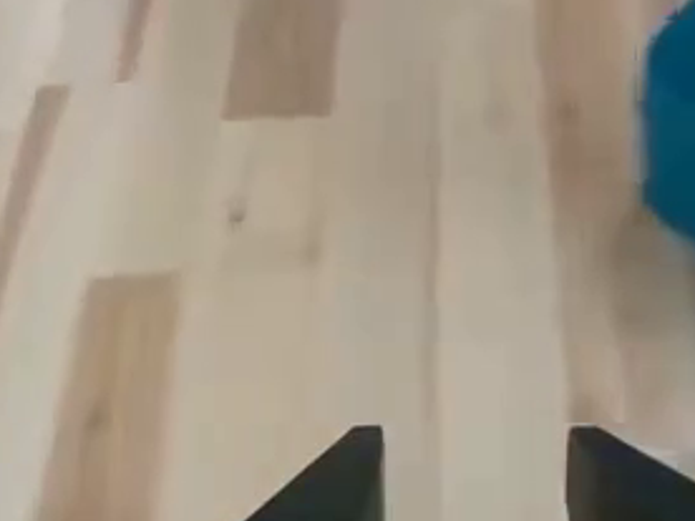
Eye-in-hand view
As far as I can tell, the point at (x=54, y=28) is 0.40 metres from the camera.
How much farther the point at (x=66, y=207) is than the point at (x=462, y=283) from the camera: 0.05 metres.
A straight line from the point at (x=169, y=330) to the point at (x=54, y=28) would be 0.18 metres long.
distance from the point at (x=640, y=295) to the point at (x=310, y=137) is roughly 0.15 metres
Along the camera's viewing axis, the point at (x=265, y=298) is 0.30 metres out.
From the viewpoint of this photo, the point at (x=640, y=295) is 0.28 metres away.
The camera is separated from the point at (x=310, y=137) by 0.34 metres.
The distance between the lens and the point at (x=169, y=330) is 0.30 metres.
